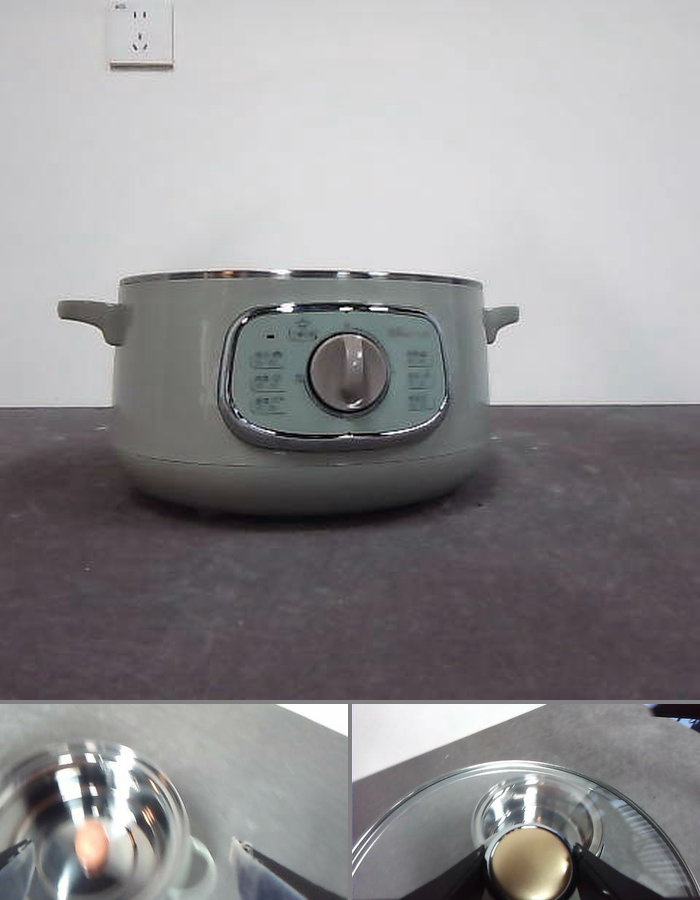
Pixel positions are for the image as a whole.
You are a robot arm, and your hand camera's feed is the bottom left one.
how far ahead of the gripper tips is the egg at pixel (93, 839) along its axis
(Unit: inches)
9.2
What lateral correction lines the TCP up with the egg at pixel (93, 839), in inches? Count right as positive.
-2.1
